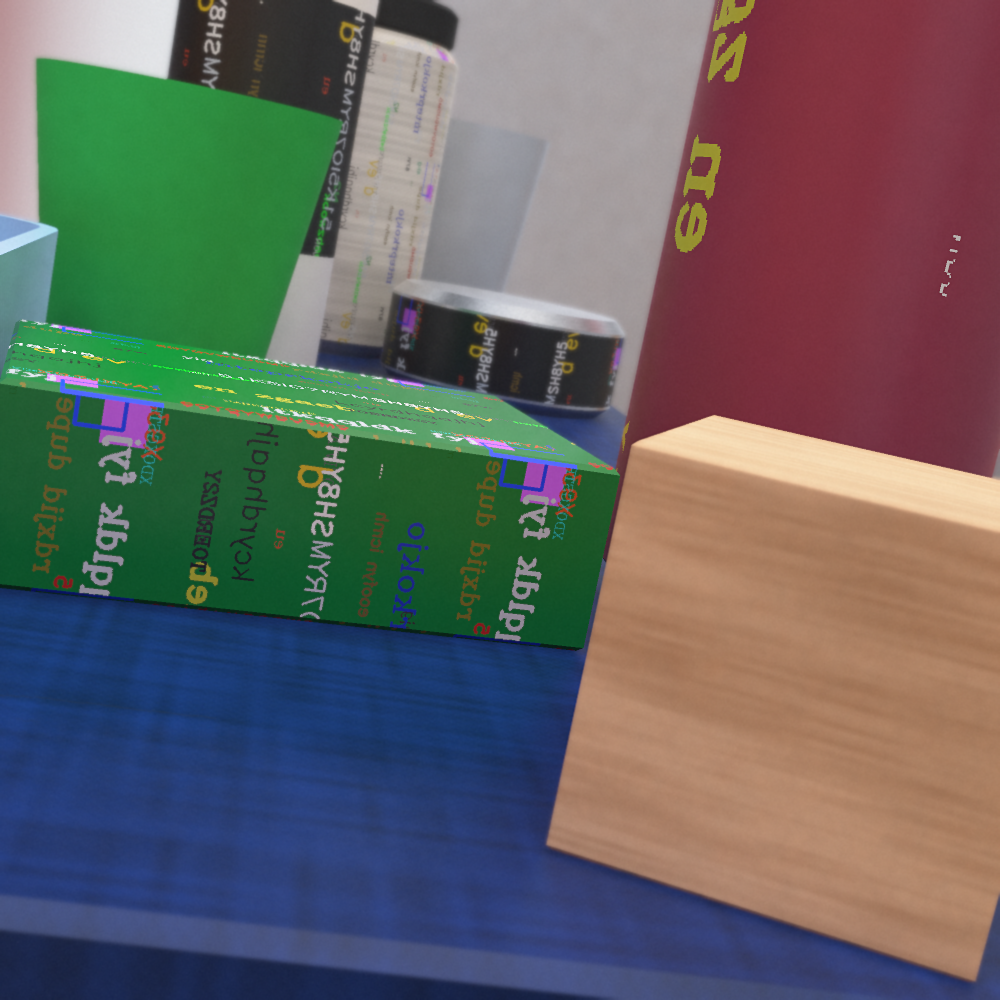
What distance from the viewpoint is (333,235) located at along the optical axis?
475mm

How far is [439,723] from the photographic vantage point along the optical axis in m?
0.186

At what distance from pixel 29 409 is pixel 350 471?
0.145 ft

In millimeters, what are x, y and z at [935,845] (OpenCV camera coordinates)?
(41, 33, 142)

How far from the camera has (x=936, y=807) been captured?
0.466 ft

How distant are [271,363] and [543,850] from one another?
0.455ft

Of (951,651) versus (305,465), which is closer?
(951,651)

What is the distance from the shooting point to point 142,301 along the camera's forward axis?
0.372 meters

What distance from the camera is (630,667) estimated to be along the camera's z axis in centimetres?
15.0

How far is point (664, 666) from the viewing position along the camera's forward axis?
0.149 metres

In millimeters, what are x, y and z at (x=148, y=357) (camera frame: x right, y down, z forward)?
(-57, -23, 246)

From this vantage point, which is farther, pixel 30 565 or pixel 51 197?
pixel 51 197

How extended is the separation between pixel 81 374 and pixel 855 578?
12.1cm

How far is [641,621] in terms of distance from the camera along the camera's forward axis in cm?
14.9

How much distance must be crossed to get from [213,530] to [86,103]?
18.9cm

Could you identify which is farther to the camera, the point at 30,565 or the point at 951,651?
the point at 30,565

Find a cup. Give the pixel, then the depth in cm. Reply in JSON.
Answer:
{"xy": [173, 204], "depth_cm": 36.5}

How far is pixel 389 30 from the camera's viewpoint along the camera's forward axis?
554mm
